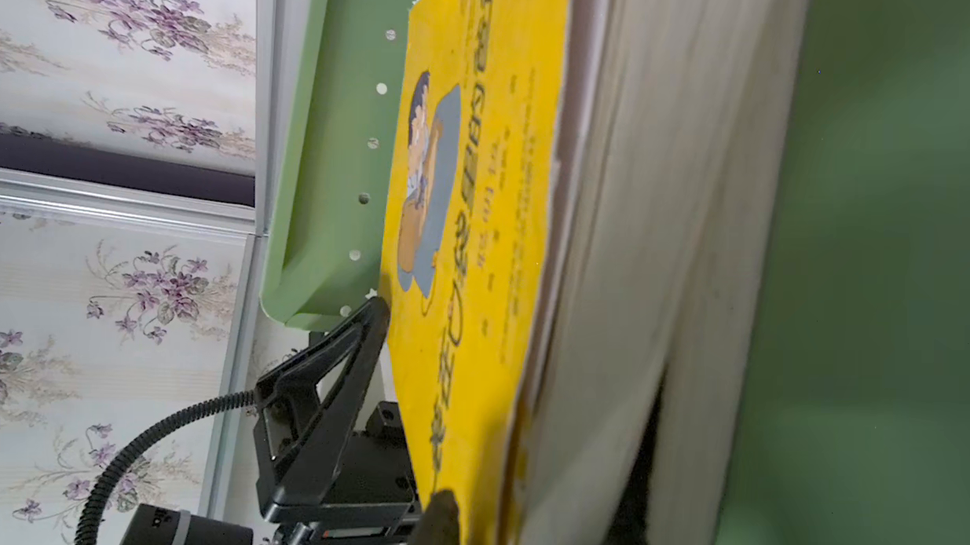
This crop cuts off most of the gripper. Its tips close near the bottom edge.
Relative to the gripper, is the yellow label at (456, 396) on the left?
Answer:
yes
distance camera the yellow label at (456, 396)
Report lengths in cm. Reply in plain English.
Answer:
The yellow label at (456, 396) sits 11 cm from the camera.
